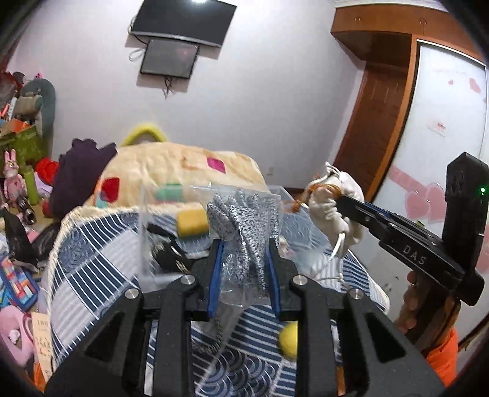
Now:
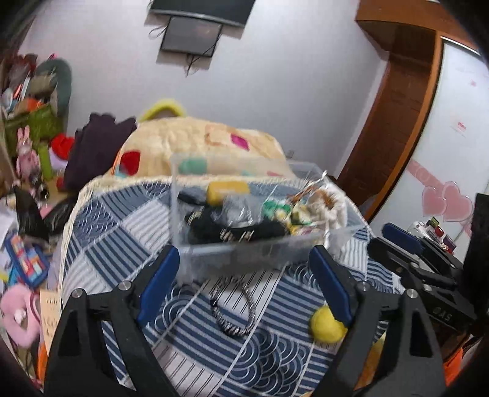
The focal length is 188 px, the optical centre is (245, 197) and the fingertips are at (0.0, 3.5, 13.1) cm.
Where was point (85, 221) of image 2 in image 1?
[68, 249]
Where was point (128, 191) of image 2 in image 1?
[106, 220]
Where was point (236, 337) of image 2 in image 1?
[204, 356]
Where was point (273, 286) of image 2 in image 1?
[240, 309]
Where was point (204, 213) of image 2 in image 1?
[167, 244]
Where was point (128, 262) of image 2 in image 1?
[106, 287]
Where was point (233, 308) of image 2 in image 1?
[201, 330]
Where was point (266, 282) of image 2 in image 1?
[233, 305]
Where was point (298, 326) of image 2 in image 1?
[266, 345]
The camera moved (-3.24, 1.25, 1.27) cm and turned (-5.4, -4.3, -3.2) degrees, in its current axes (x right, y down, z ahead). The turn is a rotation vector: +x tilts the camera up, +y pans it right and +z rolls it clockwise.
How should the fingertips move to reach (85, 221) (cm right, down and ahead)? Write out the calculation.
Same point in image 1: (68, 249)
Lens distortion: too large to triangulate
Estimated depth ≈ 20.1 cm
Right of the camera ≈ -23.6 cm
Down from the camera ≈ 3.6 cm
From the fingertips = (right, down, depth) - fingertips = (-23.6, 3.6, 20.1) - (0.0, 3.5, 13.1) = (-23.6, 0.1, 7.0) cm
Would the fingertips close on that exact spot? no
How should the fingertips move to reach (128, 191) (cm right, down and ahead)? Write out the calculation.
Same point in image 1: (106, 220)
Lens distortion: too large to triangulate
Estimated depth ≈ 27.0 cm
Right of the camera ≈ -19.4 cm
Down from the camera ≈ -1.1 cm
From the fingertips = (right, down, depth) - fingertips = (-19.4, -1.1, 27.0) - (0.0, 3.5, 13.1) = (-19.4, -4.6, 13.9) cm
Would the fingertips close on that exact spot? no
